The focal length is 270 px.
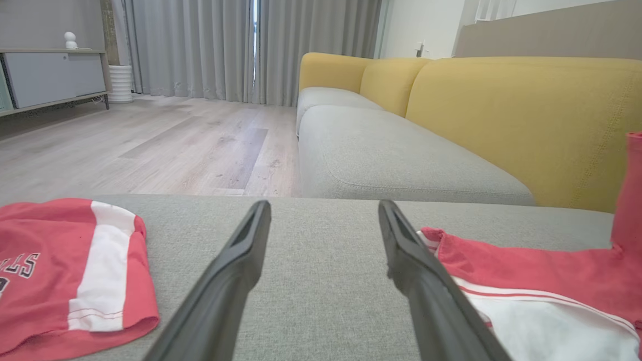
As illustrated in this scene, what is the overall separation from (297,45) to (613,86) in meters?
3.240

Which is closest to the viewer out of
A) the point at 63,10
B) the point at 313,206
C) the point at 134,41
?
the point at 313,206

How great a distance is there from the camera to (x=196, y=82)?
11.091ft

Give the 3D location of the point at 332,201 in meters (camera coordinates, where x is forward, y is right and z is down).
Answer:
(0.434, 0.020, 0.034)

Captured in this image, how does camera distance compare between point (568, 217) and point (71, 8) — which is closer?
point (568, 217)

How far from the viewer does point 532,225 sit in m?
0.401

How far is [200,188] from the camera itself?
1205 mm

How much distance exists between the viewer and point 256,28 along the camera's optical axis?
10.576ft

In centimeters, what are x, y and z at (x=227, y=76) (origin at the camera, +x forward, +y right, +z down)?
(338.2, -114.8, -129.0)

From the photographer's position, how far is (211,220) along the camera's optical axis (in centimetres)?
34.0

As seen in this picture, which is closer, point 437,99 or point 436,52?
point 437,99

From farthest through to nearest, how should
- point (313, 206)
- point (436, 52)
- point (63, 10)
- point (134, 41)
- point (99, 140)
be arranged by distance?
point (134, 41) > point (63, 10) > point (436, 52) > point (99, 140) > point (313, 206)

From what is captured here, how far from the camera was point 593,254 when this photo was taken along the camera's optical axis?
0.298 meters

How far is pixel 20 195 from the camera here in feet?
3.288

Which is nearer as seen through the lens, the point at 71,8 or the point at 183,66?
the point at 71,8

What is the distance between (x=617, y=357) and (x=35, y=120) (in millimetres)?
2907

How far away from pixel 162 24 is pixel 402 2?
264.7 centimetres

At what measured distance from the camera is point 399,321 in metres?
0.215

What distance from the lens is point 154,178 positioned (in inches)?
49.74

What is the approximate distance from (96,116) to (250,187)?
1808 mm

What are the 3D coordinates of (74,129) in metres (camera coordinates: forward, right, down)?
(1.778, -1.654, -0.342)

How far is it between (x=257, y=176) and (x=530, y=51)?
1.378 metres

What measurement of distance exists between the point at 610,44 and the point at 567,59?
0.301 m
